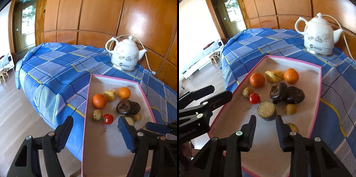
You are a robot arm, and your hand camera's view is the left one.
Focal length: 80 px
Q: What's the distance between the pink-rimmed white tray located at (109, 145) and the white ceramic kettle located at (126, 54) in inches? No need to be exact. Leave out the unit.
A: 15
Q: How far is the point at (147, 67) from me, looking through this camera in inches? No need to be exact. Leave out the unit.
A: 19
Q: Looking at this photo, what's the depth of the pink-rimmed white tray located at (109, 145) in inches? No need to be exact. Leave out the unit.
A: 6
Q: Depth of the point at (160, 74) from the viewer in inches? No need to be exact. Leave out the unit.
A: 17
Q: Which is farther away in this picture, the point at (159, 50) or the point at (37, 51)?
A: point at (37, 51)
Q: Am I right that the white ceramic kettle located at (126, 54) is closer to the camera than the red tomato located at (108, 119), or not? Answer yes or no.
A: no
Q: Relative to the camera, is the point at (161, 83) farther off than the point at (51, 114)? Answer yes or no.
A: yes
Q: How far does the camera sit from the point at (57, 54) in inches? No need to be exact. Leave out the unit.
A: 21
